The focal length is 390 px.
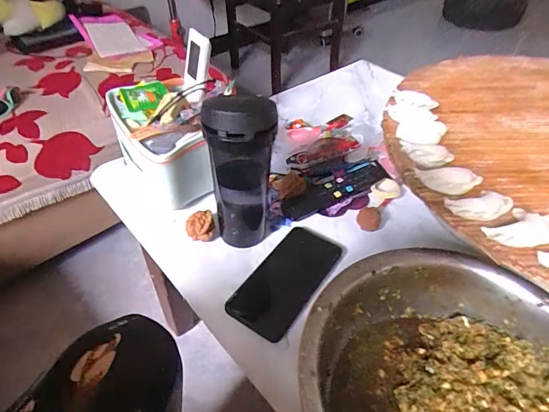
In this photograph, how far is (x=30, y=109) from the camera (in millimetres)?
934

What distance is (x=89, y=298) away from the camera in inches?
43.28

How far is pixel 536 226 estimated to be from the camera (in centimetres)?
35.6

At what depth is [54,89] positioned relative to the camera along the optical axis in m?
1.03

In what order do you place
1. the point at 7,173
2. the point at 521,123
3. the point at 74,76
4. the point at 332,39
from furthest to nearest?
the point at 332,39 > the point at 74,76 > the point at 7,173 > the point at 521,123

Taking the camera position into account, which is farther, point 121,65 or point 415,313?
point 121,65

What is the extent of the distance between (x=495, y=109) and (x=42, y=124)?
941 millimetres

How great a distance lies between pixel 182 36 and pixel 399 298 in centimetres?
144.8

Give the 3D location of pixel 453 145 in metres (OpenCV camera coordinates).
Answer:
(0.212, -0.072, 0.467)

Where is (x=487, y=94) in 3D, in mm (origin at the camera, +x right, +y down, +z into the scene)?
(304, -159, 561)

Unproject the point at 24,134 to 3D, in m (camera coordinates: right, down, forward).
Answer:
(-0.577, -0.166, 0.903)

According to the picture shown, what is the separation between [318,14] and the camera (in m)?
1.95

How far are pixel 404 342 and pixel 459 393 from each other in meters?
0.08

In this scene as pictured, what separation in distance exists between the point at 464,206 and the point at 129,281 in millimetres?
997

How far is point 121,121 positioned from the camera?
544 millimetres

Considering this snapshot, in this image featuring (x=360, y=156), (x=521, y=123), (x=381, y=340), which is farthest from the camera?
(x=360, y=156)

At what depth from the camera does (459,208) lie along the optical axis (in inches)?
15.11

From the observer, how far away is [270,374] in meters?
0.42

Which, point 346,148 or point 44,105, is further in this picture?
point 44,105

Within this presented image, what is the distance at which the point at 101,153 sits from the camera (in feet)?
3.20

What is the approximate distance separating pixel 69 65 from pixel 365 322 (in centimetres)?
109.9

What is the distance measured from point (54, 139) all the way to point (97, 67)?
0.27m

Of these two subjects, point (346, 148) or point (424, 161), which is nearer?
point (424, 161)
